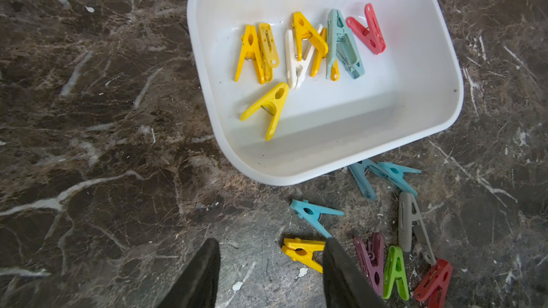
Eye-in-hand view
Comparing distances from the fingertips to the yellow clothespin at pixel (x=272, y=101) and to the white clothespin at pixel (x=296, y=66), the shorter one belongs to the yellow clothespin.
For the white storage box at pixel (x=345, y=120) versus the grey clothespin at pixel (x=411, y=222), the item nearer the tool tip is the white storage box.
